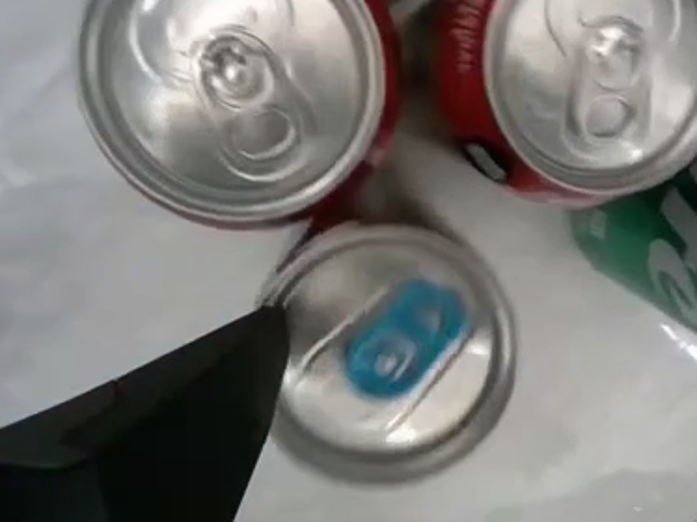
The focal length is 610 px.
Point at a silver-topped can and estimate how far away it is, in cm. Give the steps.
Position in the image: (241, 56)
Edge pixels: (81, 67), (397, 67)
Size in pixels = 397 - 81 = 316 px
True size: about 5.7 cm
Distance from the camera = focal length * true size / size in pixels = 610 * 5.7 / 316 = 11.0 cm
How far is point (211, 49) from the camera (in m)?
0.108
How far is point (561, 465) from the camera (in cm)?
29.0
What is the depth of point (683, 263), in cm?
17.3
